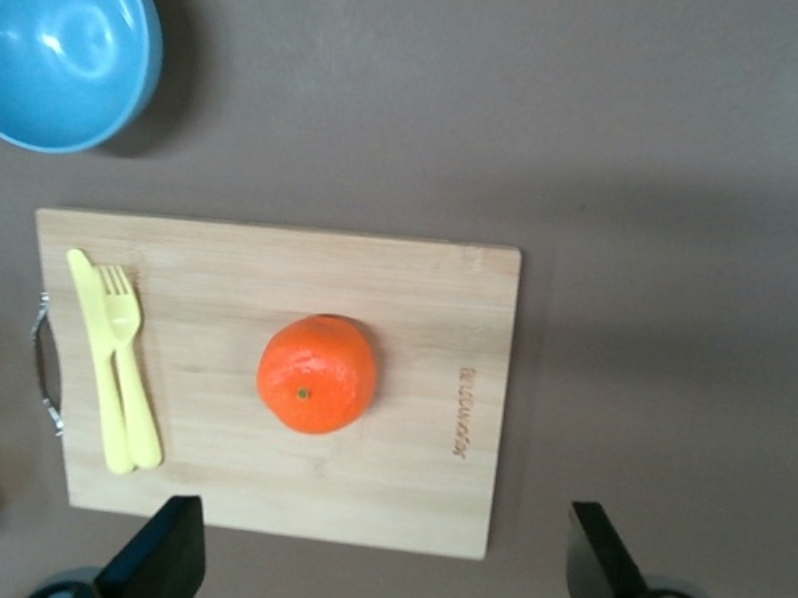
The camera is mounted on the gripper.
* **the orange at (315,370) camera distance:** 37.8 centimetres
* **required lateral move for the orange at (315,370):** left
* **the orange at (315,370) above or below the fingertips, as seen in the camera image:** above
